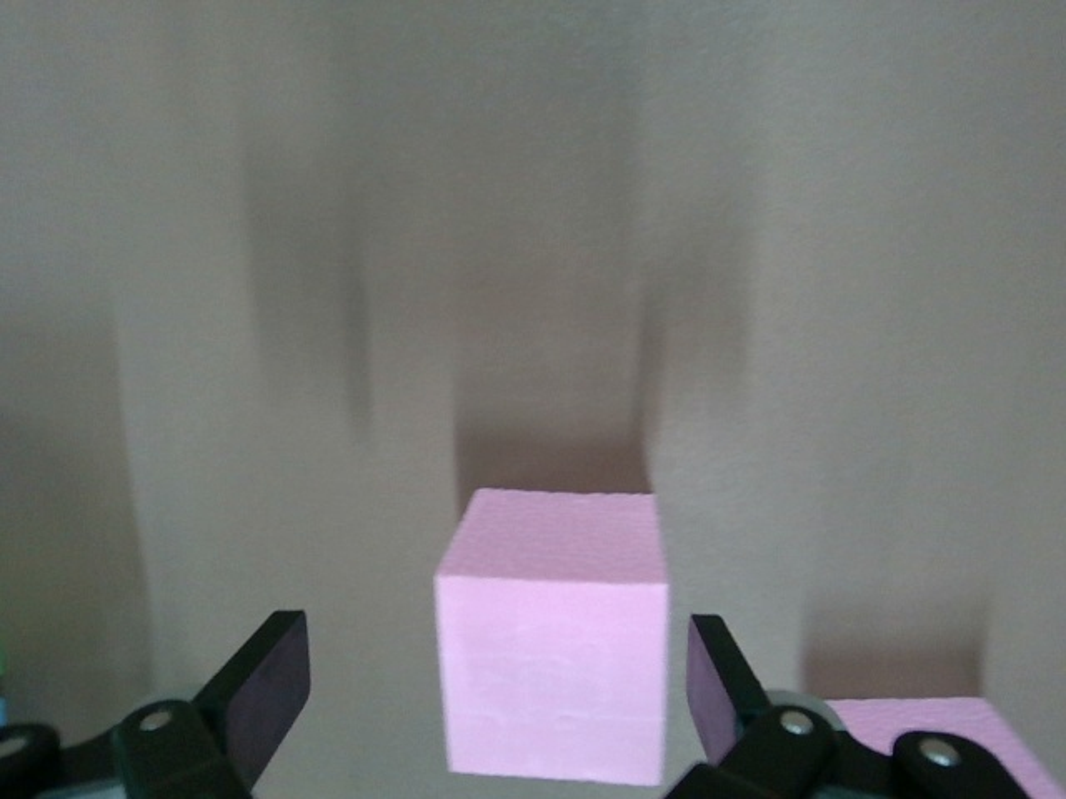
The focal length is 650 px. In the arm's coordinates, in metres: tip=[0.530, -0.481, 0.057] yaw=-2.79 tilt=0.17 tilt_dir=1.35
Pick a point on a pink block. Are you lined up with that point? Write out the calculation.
Pink block: at (553, 595)
Going straight down, the gripper lands at: (499, 642)
Offset right in the picture ≈ 0.014 m
Offset up in the picture ≈ 0.014 m
Picture right, in the arm's axes = (cos(yaw), sin(yaw)) = (cos(-2.79), sin(-2.79)) = (-0.939, -0.344)
Picture up, in the arm's axes = (-sin(yaw), cos(yaw)) = (0.344, -0.939)
Move = offset right × picture right + offset up × picture up = 0.014 × (-0.939, -0.344) + 0.014 × (0.344, -0.939) = (-0.008, -0.018) m
Goal = tip + move = (0.530, -0.481) + (-0.008, -0.018) = (0.522, -0.499) m
Distance to move = √((-0.008)² + (-0.018)²) = 0.01970 m
Lined up (within 0.02 m)? 0.01970 < 0.02, so yes
